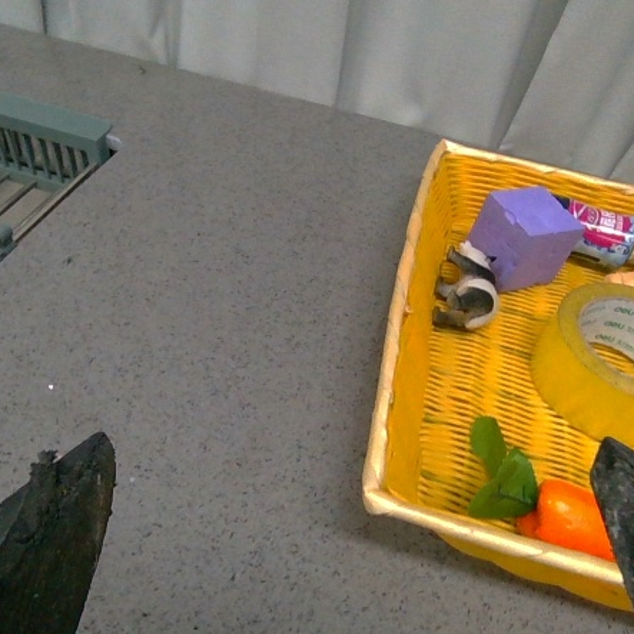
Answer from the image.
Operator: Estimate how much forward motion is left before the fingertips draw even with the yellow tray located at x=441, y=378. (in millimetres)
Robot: About 262 millimetres
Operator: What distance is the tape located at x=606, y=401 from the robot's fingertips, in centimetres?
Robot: About 32.6 centimetres
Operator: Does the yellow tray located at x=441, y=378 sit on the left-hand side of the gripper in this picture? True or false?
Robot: False
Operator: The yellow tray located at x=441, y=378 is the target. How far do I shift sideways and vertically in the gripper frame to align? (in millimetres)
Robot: 93 millimetres right, then 152 millimetres down
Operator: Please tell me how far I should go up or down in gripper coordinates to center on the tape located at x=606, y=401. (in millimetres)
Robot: 144 millimetres down
